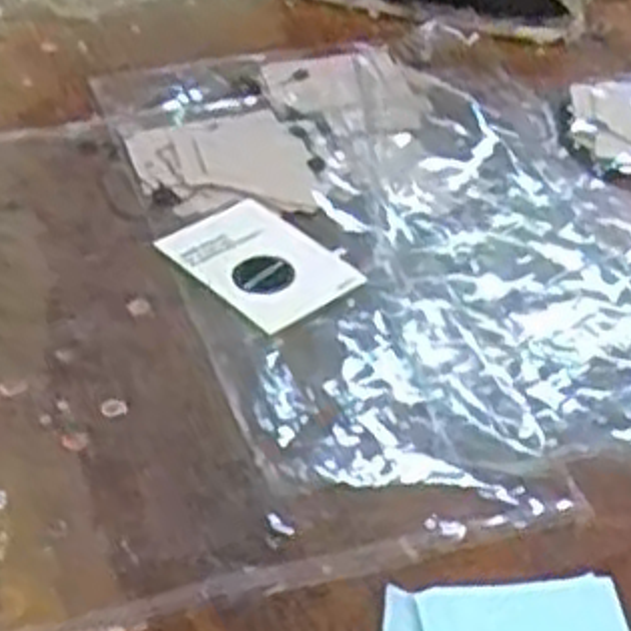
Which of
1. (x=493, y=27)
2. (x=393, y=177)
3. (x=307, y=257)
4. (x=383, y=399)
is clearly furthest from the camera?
(x=493, y=27)

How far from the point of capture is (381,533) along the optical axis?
0.49m

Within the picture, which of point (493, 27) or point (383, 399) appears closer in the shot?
point (383, 399)

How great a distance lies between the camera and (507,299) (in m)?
0.61

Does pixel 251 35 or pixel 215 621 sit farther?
pixel 251 35

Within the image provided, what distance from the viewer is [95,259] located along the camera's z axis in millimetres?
628

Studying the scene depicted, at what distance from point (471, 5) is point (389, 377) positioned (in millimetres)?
345

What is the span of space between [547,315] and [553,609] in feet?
0.60

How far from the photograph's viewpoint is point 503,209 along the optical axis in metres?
0.66

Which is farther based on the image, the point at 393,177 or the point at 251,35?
the point at 251,35

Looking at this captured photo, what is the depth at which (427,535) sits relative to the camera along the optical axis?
48.5 cm

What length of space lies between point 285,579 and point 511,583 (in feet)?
0.28

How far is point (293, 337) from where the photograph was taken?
0.58 meters

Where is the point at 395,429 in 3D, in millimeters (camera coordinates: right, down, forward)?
(34, 48, 531)

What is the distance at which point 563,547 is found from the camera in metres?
0.47

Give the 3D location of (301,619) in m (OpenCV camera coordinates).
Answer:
(-0.005, 0.110, 0.456)

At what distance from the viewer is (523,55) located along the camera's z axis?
31.43 inches

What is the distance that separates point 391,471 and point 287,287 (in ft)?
0.42

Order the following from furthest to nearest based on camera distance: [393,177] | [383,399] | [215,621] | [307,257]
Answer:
[393,177] > [307,257] > [383,399] > [215,621]

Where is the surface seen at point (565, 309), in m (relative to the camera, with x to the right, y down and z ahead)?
(0.121, -0.003, 0.601)

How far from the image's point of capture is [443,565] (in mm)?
469

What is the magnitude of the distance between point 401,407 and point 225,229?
6.00 inches

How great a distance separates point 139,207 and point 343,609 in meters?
0.27
